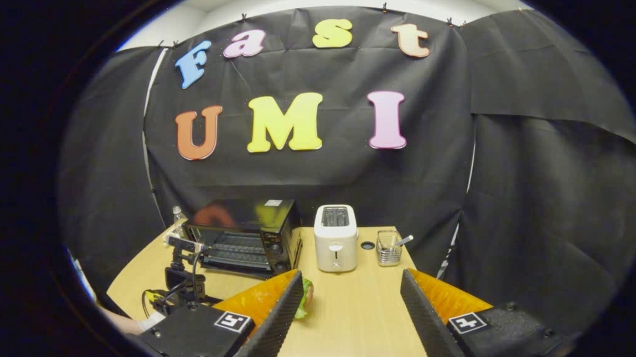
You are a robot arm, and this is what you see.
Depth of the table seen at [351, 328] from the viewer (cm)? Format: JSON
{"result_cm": 33.0}

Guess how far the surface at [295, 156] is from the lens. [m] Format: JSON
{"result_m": 0.915}

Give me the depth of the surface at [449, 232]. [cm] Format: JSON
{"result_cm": 90.6}

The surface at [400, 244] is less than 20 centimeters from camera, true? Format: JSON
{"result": false}

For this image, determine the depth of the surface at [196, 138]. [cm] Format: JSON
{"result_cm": 92.9}

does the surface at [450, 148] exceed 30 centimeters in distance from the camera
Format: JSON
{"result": true}

